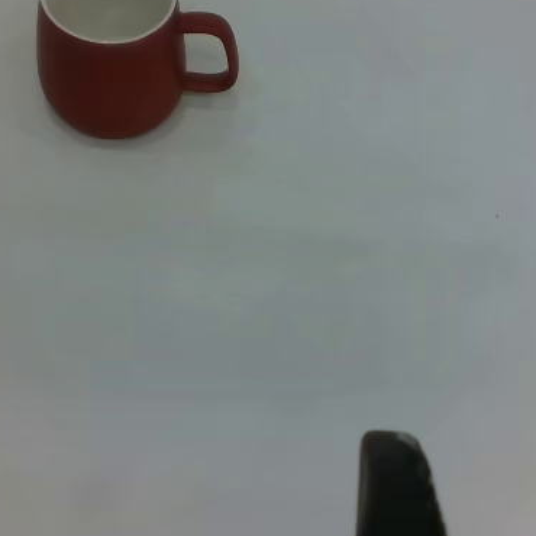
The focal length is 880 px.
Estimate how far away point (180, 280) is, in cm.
52.6
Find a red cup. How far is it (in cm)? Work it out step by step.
Pixel: (113, 26)
Edges: (41, 81), (178, 8)
Size in the image = sqrt((178 - 41)^2 + (81 - 8)^2) = 155 px
True size: about 10.0 cm
Distance = focal length * true size / size in the image = 880 * 10.0 / 155 = 56.8 cm
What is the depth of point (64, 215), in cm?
54.2
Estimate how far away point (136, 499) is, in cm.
46.2
